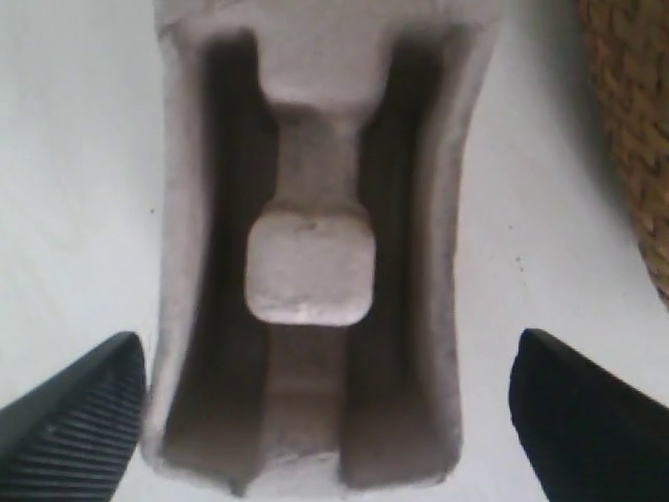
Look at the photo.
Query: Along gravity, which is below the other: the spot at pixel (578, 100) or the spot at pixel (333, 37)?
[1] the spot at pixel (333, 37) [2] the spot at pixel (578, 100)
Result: [2]
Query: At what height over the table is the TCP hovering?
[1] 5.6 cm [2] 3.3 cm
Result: [2]
